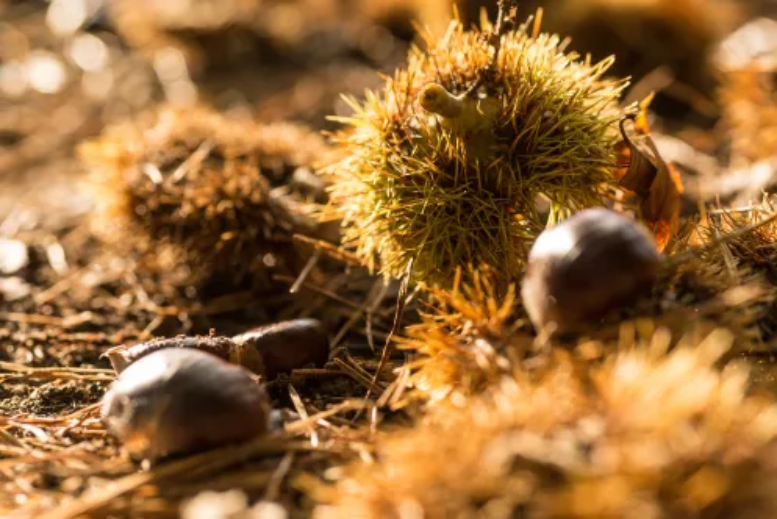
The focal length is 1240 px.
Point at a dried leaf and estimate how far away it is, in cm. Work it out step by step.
Location: (649, 178)
Edges: (629, 114), (668, 243)
Span in the image = √((668 - 629)² + (243 - 114)²) = 135 px
True span ≈ 2.8 cm
Distance from the camera = focal length × true span / span in the image = 1240 × 2.8 / 135 = 25.7 cm
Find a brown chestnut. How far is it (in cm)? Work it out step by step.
Location: (183, 404)
Edges: (102, 408), (268, 400)
Span in the image = √((268 - 102)² + (408 - 400)²) = 166 px
True span ≈ 2.8 cm
Distance from the camera = focal length × true span / span in the image = 1240 × 2.8 / 166 = 20.9 cm
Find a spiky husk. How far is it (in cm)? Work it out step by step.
Location: (474, 153)
Edges: (346, 235), (618, 82)
Span in the image = √((618 - 346)² + (235 - 82)²) = 312 px
True span ≈ 6.3 cm
Distance from the camera = focal length × true span / span in the image = 1240 × 6.3 / 312 = 25.0 cm
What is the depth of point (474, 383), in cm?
21.6
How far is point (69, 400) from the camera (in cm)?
25.5
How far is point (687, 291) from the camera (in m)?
0.222
